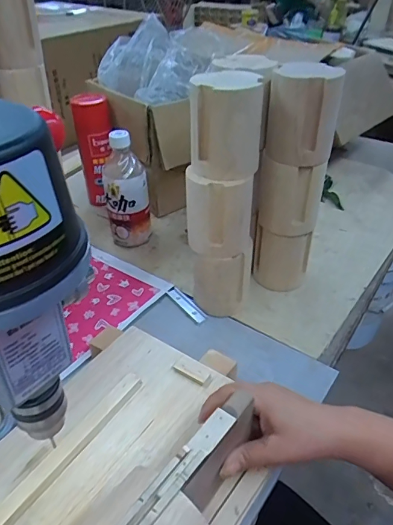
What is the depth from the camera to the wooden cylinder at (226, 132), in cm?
47.3
